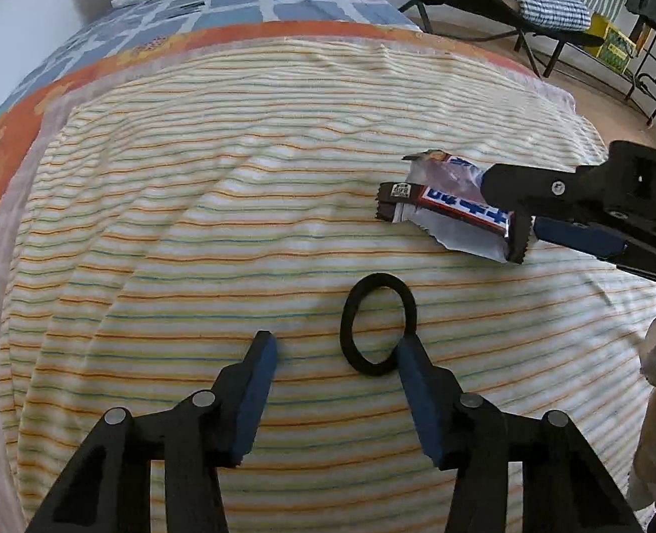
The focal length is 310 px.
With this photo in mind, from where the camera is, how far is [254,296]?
12.7 cm

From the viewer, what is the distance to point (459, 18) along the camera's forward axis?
1.174 meters

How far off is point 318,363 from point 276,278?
0.040 metres

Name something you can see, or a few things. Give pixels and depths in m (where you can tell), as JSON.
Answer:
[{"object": "black hair band", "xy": [377, 324]}, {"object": "striped blanket", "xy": [232, 207], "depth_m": 0.145}]

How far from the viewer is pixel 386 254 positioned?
14.1 centimetres

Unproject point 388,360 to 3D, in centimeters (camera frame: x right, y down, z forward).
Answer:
(2.4, 3.8, 11.9)

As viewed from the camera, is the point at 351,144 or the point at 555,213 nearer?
the point at 555,213

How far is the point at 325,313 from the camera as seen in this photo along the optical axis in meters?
0.126

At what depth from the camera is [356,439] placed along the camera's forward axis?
10.5cm

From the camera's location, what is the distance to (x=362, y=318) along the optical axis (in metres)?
0.127

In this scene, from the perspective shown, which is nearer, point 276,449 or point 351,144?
point 276,449

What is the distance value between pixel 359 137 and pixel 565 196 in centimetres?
12.7

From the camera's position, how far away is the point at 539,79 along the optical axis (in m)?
0.279

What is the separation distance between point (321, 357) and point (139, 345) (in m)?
0.079

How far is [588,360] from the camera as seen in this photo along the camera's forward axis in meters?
0.123

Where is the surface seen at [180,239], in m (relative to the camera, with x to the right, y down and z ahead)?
(-0.070, -0.012, 0.134)

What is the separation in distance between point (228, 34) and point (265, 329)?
36.3 centimetres

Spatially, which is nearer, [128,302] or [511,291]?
[128,302]
